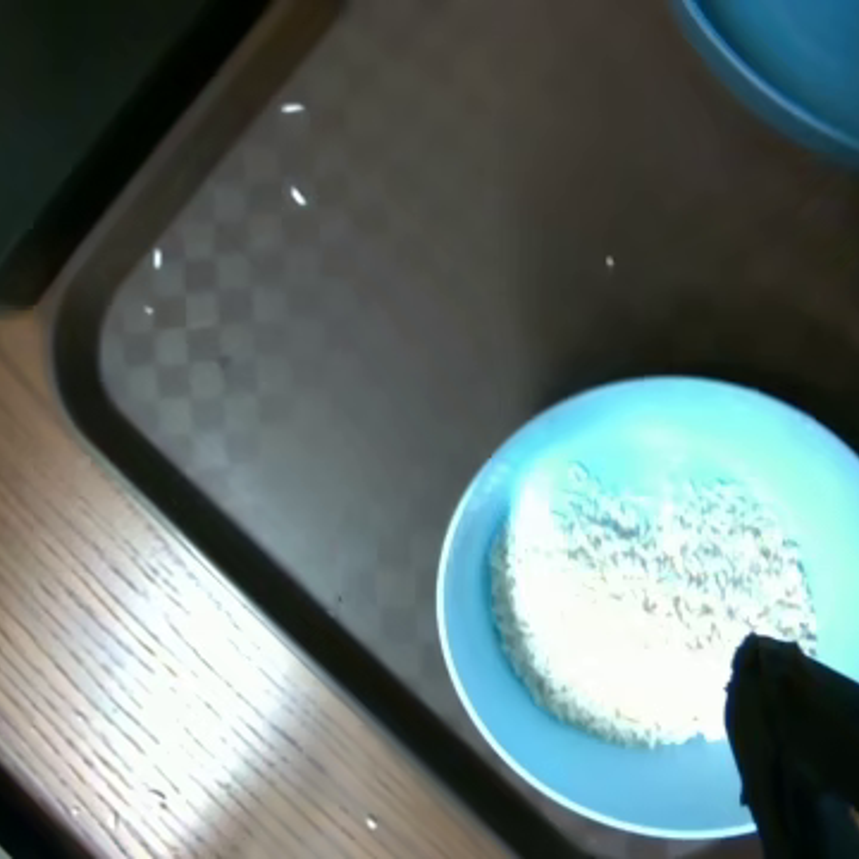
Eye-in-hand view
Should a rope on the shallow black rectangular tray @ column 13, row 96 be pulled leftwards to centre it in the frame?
No.
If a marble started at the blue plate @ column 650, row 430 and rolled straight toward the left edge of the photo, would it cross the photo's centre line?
Yes.
